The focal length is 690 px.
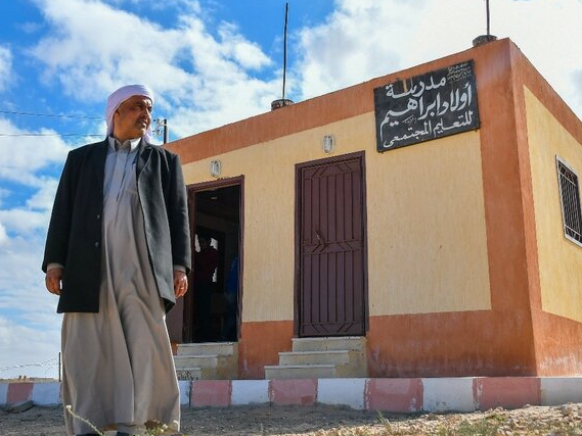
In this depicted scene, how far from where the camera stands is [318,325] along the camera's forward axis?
24.0 ft

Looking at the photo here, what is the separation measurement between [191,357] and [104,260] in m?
5.10

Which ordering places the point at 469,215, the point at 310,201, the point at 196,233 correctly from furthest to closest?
the point at 196,233 > the point at 310,201 > the point at 469,215

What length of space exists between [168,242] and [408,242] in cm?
400

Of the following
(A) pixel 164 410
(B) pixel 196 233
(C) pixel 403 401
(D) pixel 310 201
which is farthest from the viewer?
(B) pixel 196 233

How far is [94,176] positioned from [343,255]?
441 centimetres

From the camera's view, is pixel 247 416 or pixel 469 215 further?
pixel 469 215

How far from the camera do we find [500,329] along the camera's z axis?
6058 mm

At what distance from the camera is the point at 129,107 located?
3.38 metres

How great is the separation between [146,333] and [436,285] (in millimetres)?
4033

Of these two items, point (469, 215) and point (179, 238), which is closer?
point (179, 238)

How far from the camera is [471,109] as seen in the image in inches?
262

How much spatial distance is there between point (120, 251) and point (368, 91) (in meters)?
4.86

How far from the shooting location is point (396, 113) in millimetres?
7172

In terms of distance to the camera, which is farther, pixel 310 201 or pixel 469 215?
pixel 310 201

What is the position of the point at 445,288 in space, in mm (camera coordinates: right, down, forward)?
(1449, 661, 6484)

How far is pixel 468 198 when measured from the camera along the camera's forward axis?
257 inches

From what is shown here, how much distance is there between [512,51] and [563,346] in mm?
2865

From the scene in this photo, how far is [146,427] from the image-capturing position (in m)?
3.04

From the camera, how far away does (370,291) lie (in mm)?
6983

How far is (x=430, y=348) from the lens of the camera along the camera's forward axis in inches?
254

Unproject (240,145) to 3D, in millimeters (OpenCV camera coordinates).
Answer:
(-620, -898, 8459)

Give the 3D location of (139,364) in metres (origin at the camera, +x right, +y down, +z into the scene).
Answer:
(-0.67, 0.64, 3.03)
